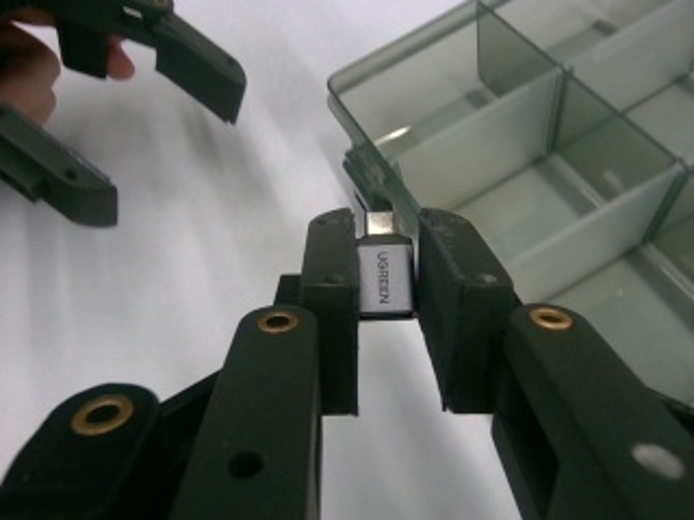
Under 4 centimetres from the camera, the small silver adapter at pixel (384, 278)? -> No.
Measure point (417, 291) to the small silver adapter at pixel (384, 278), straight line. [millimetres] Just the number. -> 8
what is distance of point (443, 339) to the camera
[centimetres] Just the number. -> 8
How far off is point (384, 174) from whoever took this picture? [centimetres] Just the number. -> 15
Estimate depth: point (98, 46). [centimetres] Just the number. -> 20
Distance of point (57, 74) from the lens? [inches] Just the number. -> 8
